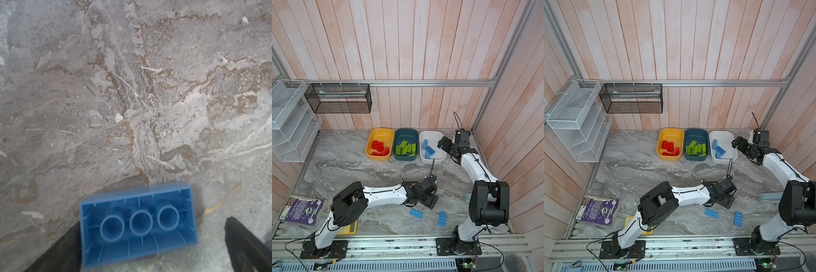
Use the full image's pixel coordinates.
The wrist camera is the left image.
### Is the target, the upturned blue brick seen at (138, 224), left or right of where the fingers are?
Left

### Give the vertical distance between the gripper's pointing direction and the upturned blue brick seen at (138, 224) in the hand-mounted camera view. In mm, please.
6 millimeters up

